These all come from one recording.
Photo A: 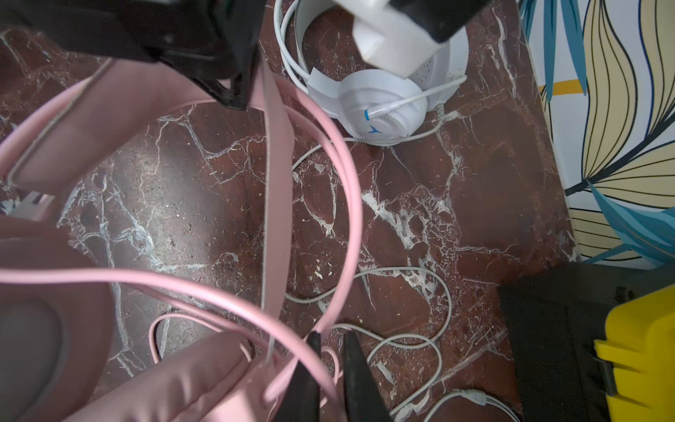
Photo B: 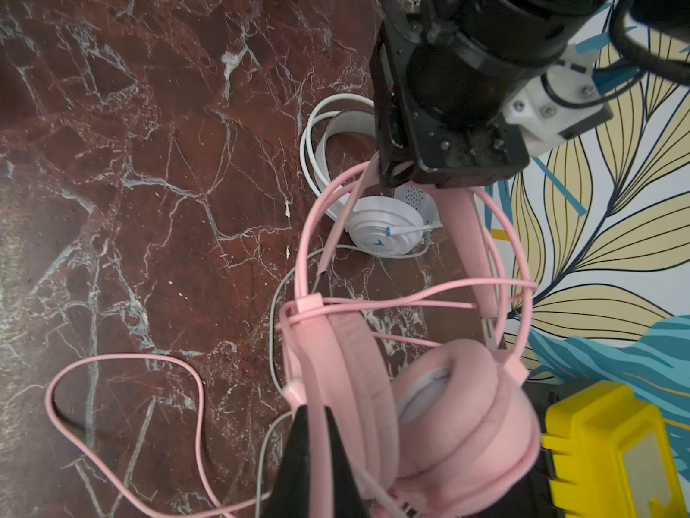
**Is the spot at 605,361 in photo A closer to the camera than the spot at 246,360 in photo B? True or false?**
true

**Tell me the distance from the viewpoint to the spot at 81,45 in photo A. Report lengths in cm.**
6.6 centimeters

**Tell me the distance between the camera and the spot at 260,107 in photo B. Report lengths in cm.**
37.7 centimeters

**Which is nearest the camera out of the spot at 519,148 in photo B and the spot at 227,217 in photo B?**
the spot at 519,148 in photo B

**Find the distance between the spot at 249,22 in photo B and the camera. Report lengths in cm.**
39.0 centimeters

